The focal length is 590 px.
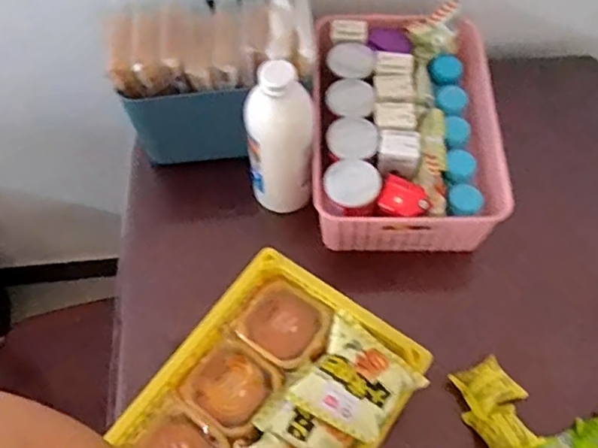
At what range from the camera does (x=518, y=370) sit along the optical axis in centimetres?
89.0

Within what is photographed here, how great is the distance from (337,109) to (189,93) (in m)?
0.187

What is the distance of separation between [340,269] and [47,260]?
849 mm

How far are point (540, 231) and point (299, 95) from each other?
0.442 metres

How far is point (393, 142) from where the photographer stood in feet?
2.384

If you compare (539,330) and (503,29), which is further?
(503,29)

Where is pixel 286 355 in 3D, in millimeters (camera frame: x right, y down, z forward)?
(-13, 146, 650)

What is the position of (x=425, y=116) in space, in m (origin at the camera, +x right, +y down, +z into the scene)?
(0.169, -0.144, 0.790)

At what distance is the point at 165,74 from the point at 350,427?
457 millimetres

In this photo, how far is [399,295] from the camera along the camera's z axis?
2.953 ft

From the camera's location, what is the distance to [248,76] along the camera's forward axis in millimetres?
719

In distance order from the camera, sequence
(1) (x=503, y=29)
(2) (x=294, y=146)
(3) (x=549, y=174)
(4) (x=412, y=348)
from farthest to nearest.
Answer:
(1) (x=503, y=29) > (3) (x=549, y=174) > (2) (x=294, y=146) > (4) (x=412, y=348)

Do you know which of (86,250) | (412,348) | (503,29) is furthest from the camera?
(86,250)

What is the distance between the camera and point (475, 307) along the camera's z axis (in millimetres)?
900

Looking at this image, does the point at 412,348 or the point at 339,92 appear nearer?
the point at 412,348

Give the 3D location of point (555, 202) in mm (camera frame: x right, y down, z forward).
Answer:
(372, -31, 854)

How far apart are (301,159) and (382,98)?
0.137m

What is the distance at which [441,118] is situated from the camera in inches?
30.96

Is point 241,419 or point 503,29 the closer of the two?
point 241,419

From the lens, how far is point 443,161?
75.0 cm

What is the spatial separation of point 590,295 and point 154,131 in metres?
0.660

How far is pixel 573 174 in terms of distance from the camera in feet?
2.763

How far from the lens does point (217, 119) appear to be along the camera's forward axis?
2.516ft
